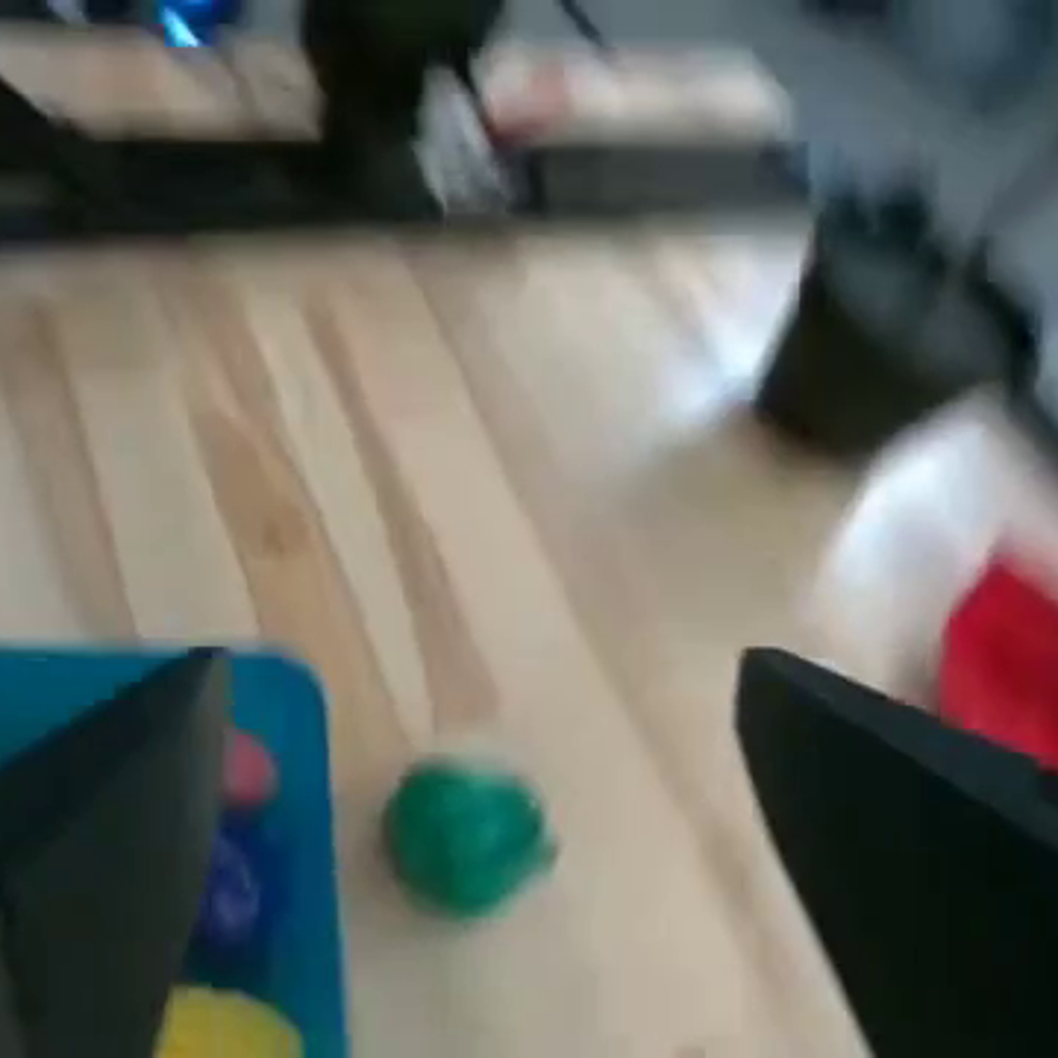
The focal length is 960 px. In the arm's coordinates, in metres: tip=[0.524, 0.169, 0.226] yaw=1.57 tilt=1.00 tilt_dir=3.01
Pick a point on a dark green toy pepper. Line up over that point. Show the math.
Dark green toy pepper: pixel (465, 833)
Spot straight below the gripper: (319, 992)
Error right in the picture ≈ 0.045 m
Error up in the picture ≈ 0.051 m
Picture right, in the arm's axes = (cos(yaw), sin(yaw)) = (cos(1.57), sin(1.57)) = (0.001, 1.000)
Picture up, in the arm's axes = (-sin(yaw), cos(yaw)) = (-1.000, 0.001)
Move = error right × picture right + error up × picture up = 0.045 × (0.001, 1.000) + 0.051 × (-1.000, 0.001) = (-0.051, 0.045) m
New position = tip + move = (0.524, 0.169) + (-0.051, 0.045) = (0.473, 0.214) m
Distance to move = √((-0.051)² + 0.045²) = 0.068 m
Lined up to begin with (within 0.02 m)? 0.068 ≥ 0.02, so no
